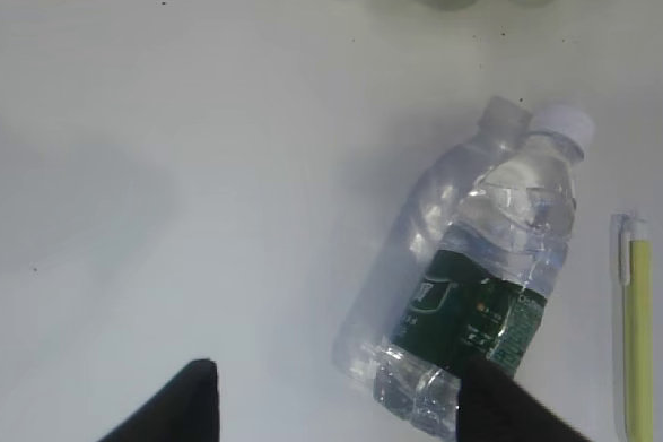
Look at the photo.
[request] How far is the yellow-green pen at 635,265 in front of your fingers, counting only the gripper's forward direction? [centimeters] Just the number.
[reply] 18.9
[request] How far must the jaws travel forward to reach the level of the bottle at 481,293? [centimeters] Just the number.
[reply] 13.2
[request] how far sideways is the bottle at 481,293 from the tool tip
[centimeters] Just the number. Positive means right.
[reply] 6.8
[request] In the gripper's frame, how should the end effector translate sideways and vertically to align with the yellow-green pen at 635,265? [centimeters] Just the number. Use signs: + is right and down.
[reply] [16.8, 4.6]
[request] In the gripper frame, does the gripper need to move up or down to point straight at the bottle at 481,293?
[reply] down
